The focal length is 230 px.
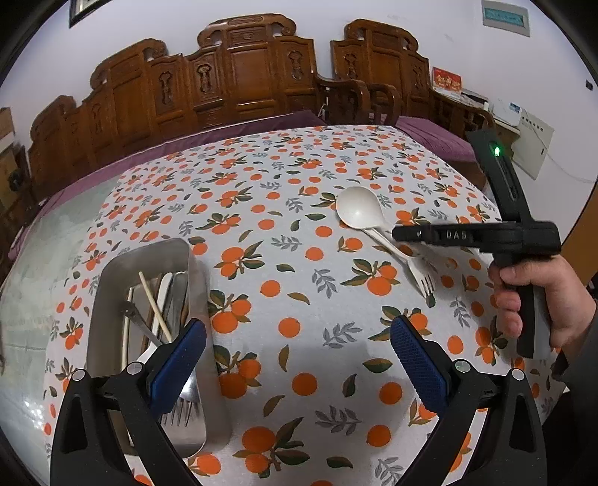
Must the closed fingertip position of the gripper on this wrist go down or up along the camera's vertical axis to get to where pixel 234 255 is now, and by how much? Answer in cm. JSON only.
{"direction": "up", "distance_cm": 3.3}

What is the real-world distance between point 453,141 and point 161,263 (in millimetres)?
1229

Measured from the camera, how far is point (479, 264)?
0.250 metres

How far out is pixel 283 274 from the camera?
0.253 meters

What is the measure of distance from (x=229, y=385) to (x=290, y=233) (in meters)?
0.196

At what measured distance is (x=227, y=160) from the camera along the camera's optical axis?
0.458 metres

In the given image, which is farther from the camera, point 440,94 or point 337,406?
point 440,94

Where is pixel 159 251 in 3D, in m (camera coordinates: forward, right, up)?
(0.223, -0.155, 0.003)

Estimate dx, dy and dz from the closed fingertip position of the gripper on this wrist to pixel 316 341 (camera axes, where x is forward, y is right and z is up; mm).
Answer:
(70, 17, -46)

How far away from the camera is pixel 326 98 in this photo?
92.4cm

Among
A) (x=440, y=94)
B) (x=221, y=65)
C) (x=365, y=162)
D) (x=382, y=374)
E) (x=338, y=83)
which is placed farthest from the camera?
(x=440, y=94)

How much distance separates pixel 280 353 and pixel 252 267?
107 mm

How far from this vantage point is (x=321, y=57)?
943mm

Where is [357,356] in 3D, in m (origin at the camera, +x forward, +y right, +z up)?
(0.189, 0.053, -0.092)

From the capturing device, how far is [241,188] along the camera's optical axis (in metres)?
0.374

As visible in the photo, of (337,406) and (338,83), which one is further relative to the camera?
(338,83)

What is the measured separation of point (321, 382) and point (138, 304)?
0.732ft

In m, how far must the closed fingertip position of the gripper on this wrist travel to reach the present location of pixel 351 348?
0.096

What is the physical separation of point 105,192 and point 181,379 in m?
0.623

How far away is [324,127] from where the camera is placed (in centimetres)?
58.9

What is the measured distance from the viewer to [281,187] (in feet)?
1.215

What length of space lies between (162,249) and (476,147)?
321 mm

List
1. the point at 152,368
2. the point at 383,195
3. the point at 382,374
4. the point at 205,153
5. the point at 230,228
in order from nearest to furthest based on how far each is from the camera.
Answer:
1. the point at 152,368
2. the point at 382,374
3. the point at 230,228
4. the point at 383,195
5. the point at 205,153

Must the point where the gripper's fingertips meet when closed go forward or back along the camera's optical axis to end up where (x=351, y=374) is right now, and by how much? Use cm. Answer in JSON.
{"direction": "forward", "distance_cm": 4.8}

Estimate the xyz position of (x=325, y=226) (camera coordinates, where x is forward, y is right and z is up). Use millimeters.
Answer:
(302, 36, 37)

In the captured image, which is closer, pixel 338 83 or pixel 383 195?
pixel 383 195

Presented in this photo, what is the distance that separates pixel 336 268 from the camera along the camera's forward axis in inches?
10.09
